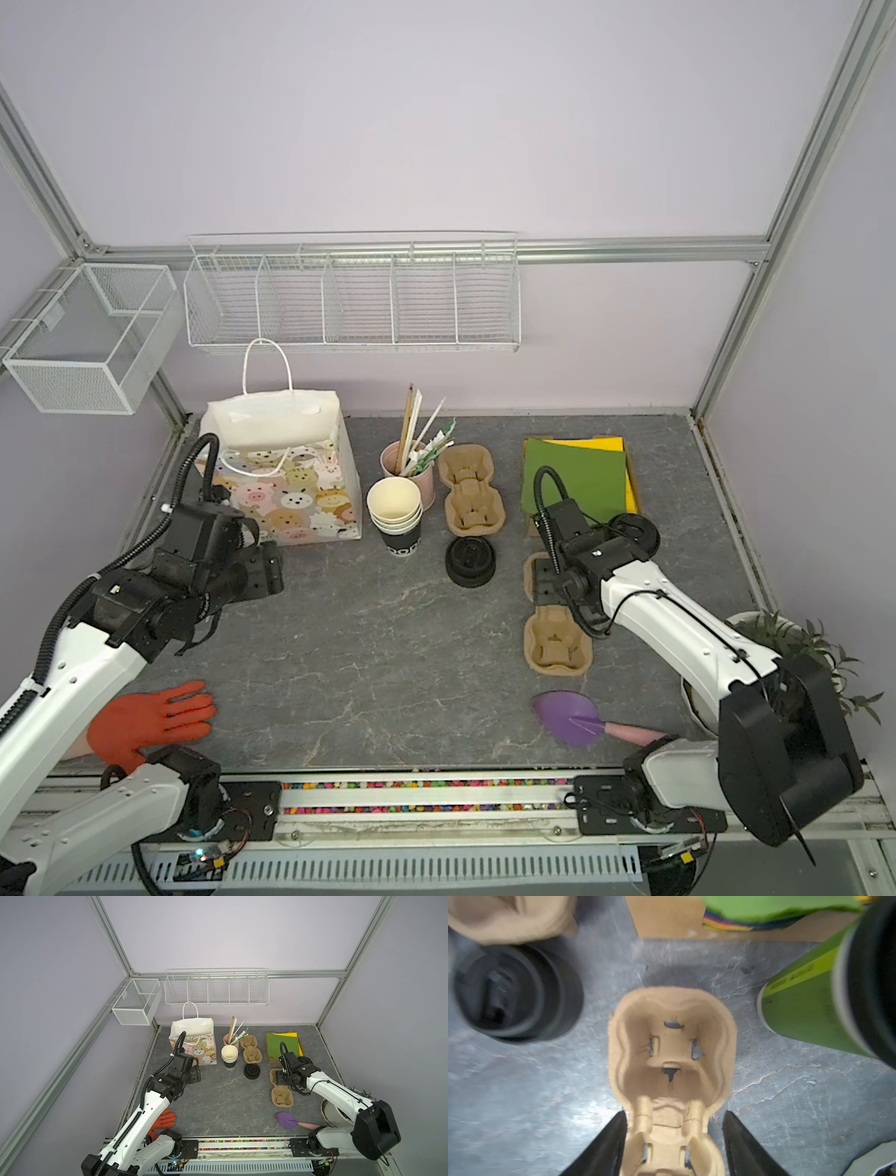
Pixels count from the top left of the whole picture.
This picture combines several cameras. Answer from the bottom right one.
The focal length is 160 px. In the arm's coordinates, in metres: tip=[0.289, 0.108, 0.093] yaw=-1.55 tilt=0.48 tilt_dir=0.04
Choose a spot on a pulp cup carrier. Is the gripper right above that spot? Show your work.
Pulp cup carrier: pixel (671, 1046)
Spot straight below the gripper: (673, 1089)
Offset right in the picture ≈ -0.002 m
Offset up in the picture ≈ 0.035 m
Picture right, in the arm's axes = (cos(yaw), sin(yaw)) = (cos(-1.55), sin(-1.55)) = (0.021, -1.000)
Picture up, in the arm's axes = (-sin(yaw), cos(yaw)) = (1.000, 0.021)
Move = offset right × picture right + offset up × picture up = -0.002 × (0.021, -1.000) + 0.035 × (1.000, 0.021) = (0.035, 0.003) m
Target = tip + move = (0.289, 0.108) + (0.035, 0.003) = (0.324, 0.111) m
Length of the move = √(0.035² + 0.003²) = 0.035 m
Lined up (within 0.02 m)? 0.035 ≥ 0.02, so no
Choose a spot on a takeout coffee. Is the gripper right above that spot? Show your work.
Takeout coffee: pixel (806, 1012)
Spot straight below the gripper: (673, 1089)
Offset right in the picture ≈ 0.088 m
Offset up in the picture ≈ 0.061 m
Picture right, in the arm's axes = (cos(yaw), sin(yaw)) = (cos(-1.55), sin(-1.55)) = (0.021, -1.000)
Picture up, in the arm's axes = (-sin(yaw), cos(yaw)) = (1.000, 0.021)
Move = offset right × picture right + offset up × picture up = 0.088 × (0.021, -1.000) + 0.061 × (1.000, 0.021) = (0.063, -0.087) m
Target = tip + move = (0.289, 0.108) + (0.063, -0.087) = (0.352, 0.021) m
Length of the move = √(0.063² + (-0.087)²) = 0.107 m
Lined up (within 0.02 m)? 0.107 ≥ 0.02, so no
